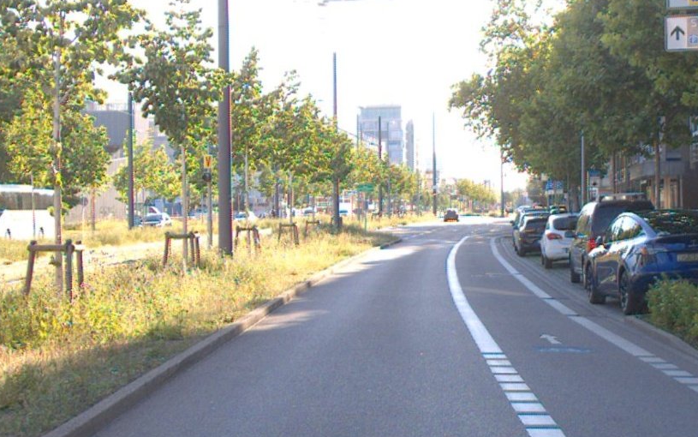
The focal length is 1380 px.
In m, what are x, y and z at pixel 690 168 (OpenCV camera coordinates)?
(17.10, -2.39, 68.42)

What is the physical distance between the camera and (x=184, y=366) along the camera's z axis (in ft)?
43.7

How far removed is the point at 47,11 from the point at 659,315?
914 cm

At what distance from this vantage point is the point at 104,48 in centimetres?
1690

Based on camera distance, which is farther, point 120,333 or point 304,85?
point 304,85

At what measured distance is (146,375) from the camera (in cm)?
1176

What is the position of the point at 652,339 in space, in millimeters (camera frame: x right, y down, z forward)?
(3873, 1476, 17547)

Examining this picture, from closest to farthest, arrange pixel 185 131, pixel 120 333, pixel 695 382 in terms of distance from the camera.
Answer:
pixel 695 382, pixel 120 333, pixel 185 131

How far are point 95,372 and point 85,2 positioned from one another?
6288 millimetres

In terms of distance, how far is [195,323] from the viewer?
17456mm

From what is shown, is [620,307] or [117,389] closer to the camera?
[117,389]

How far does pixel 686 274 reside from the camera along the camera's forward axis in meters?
21.6

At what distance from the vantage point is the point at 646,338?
58.0 feet

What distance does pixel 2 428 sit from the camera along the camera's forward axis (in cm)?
905

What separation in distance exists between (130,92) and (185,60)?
4.11 ft

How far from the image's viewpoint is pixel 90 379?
11.5 meters

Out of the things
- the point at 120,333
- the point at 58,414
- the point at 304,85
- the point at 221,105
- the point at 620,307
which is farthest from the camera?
the point at 304,85

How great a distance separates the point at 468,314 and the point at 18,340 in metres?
8.04

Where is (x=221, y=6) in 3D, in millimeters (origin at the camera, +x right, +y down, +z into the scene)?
(-3016, -4781, 32830)

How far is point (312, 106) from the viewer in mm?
48788

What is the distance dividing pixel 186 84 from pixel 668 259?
10555 millimetres

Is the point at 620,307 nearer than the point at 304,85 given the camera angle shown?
Yes

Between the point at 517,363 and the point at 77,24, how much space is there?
7361 mm
